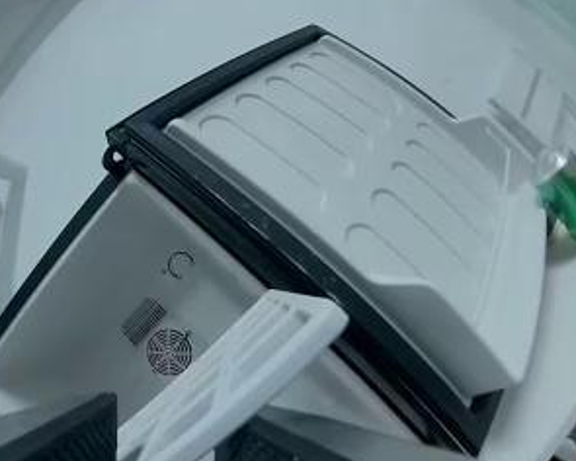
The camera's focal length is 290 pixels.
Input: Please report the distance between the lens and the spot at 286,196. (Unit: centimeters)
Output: The depth is 27.6 cm.
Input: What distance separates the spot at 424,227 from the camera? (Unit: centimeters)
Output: 32.4 cm or so.
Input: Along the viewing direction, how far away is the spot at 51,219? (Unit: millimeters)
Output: Maybe 767 mm.
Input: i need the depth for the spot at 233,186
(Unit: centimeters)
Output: I'd say 24.4 cm.
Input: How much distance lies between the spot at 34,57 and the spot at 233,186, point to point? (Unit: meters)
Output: Roughly 1.516 m in a straight line.
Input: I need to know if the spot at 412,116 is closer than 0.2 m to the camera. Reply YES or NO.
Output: NO.
